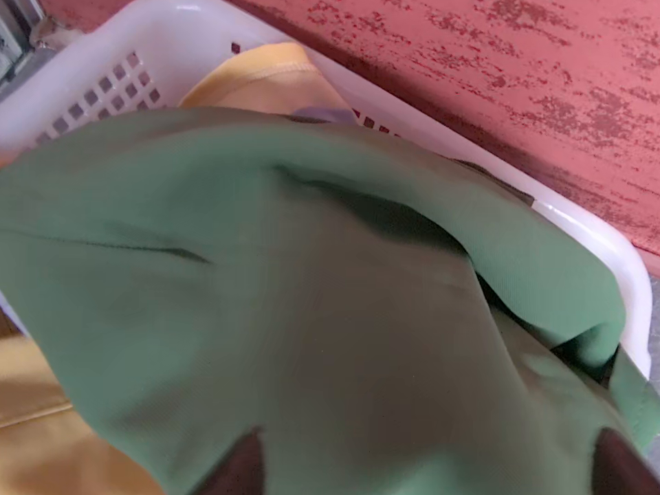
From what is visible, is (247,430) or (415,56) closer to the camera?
(247,430)

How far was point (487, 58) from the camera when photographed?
0.271m

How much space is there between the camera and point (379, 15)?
0.278m

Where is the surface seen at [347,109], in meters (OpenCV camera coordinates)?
(0.012, -0.076, 0.271)

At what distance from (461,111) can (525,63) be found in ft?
0.226

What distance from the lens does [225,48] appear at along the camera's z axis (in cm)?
30.0

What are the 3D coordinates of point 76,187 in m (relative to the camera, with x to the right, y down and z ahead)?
(-0.082, -0.020, 0.176)

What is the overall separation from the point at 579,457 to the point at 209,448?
0.119 meters

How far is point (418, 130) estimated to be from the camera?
277mm

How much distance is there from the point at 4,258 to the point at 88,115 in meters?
0.121

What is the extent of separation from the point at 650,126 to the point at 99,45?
13.14 inches

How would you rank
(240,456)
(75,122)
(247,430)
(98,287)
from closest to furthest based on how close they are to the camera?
1. (240,456)
2. (247,430)
3. (98,287)
4. (75,122)

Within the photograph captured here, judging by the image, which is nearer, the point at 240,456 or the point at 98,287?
the point at 240,456

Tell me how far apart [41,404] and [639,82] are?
33.4 cm

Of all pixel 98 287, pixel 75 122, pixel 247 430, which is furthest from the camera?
pixel 75 122

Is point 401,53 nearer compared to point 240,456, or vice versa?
point 240,456

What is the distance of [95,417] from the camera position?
6.86 inches

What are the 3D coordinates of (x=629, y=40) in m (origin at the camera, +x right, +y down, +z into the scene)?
(0.165, -0.106, 0.219)

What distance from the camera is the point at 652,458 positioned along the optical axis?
0.323 meters

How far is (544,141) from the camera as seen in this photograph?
0.318 m

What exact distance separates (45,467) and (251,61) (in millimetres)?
194

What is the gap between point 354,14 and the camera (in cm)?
28.6

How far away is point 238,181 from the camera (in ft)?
0.560
